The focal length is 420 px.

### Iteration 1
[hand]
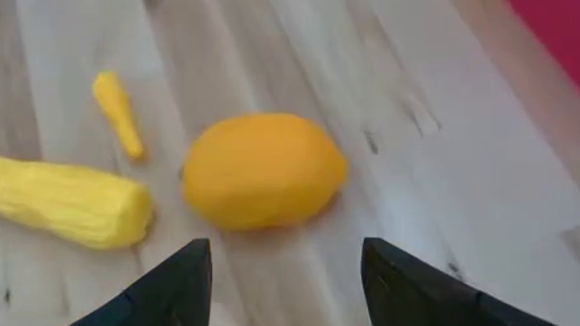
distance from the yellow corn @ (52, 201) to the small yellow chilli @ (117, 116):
64 millimetres

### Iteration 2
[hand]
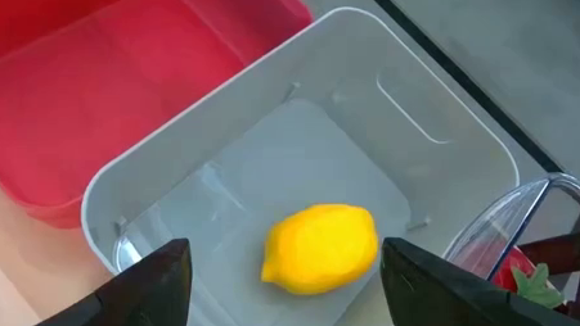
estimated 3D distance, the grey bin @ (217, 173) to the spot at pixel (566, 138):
1924 millimetres
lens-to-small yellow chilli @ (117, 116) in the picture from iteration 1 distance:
232 millimetres
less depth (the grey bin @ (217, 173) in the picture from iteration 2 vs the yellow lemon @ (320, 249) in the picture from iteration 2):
the yellow lemon
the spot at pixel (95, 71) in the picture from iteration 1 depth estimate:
261 millimetres
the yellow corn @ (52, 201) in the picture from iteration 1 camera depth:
189 millimetres
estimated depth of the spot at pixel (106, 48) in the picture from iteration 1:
267 millimetres
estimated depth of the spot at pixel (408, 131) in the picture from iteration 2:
269 millimetres
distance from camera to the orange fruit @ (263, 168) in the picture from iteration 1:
176 millimetres
